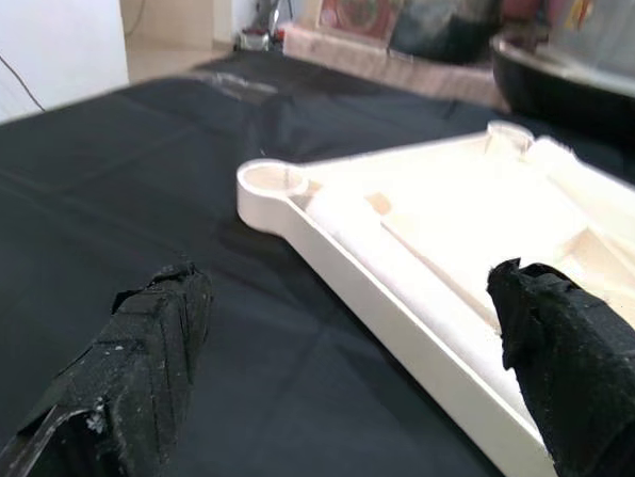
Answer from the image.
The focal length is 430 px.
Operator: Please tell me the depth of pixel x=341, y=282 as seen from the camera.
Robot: It's 284 millimeters away.
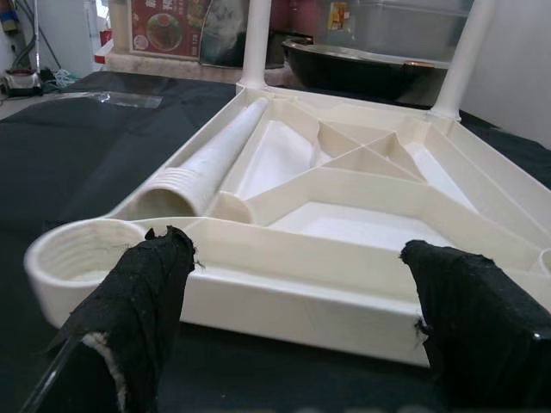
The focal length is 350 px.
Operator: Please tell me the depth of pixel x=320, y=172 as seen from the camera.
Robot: It's 266 millimeters away.
